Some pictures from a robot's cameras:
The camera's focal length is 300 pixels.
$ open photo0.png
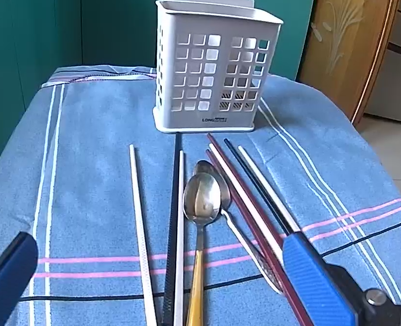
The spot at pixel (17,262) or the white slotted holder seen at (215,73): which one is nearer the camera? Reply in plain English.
The nearer one is the spot at pixel (17,262).
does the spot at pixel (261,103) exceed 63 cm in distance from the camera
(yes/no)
no
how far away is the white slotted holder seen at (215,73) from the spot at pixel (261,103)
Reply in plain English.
Approximately 15.2 cm.
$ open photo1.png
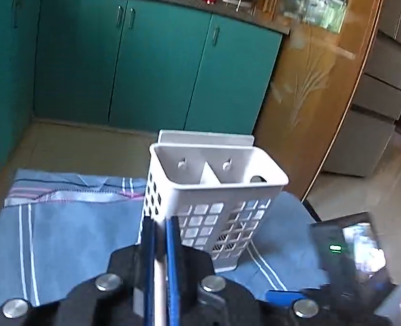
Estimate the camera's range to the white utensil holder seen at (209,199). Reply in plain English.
Approximately 28.7 cm.
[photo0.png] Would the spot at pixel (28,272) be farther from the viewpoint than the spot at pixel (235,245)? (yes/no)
no
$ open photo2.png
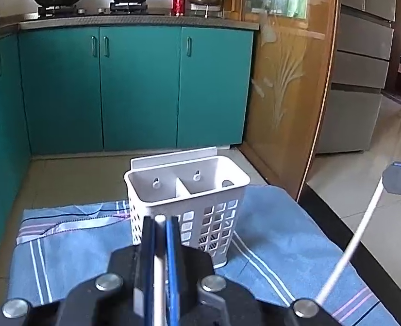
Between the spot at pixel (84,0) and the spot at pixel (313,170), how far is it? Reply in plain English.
Straight line: 182.3 cm.
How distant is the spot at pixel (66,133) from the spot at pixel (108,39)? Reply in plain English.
Straight line: 56.2 cm.
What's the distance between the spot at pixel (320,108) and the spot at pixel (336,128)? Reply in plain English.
About 78.9 cm, straight-line.
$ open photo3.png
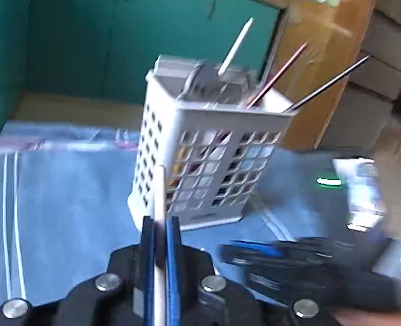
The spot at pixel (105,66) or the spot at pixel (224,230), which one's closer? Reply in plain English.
I'd say the spot at pixel (224,230).
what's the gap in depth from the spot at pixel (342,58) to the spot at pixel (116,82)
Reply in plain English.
Estimated 43.1 cm.
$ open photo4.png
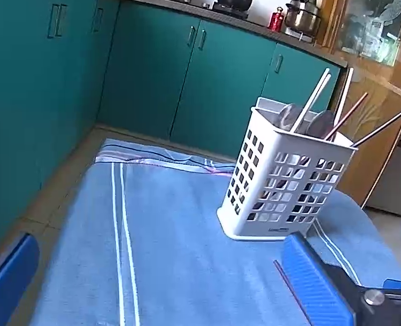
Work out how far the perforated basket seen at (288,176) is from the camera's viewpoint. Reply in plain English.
Somewhere near 34.9 cm.
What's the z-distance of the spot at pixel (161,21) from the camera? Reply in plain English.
Somewhere near 139.7 cm.
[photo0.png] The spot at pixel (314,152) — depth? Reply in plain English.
Approximately 39.7 cm.
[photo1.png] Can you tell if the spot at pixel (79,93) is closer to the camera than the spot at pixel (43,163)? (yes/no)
no
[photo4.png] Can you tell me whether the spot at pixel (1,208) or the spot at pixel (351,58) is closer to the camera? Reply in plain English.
The spot at pixel (1,208), by the look of it.
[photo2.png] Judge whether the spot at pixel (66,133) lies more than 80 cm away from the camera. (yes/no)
yes
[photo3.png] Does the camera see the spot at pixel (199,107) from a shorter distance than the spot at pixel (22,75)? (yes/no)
yes
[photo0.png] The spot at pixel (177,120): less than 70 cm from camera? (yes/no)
yes
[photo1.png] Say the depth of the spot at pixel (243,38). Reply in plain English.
About 146.8 cm from the camera.
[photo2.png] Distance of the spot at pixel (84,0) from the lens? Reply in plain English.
That's 161.6 cm.
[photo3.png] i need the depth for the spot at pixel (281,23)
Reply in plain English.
Roughly 148.2 cm.
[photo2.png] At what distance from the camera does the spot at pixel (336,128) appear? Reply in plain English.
It's 185.2 cm away.
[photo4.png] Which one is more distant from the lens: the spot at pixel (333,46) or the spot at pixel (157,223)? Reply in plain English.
Farther: the spot at pixel (333,46)
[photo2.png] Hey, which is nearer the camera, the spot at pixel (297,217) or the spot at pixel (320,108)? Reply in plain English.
I'd say the spot at pixel (297,217).
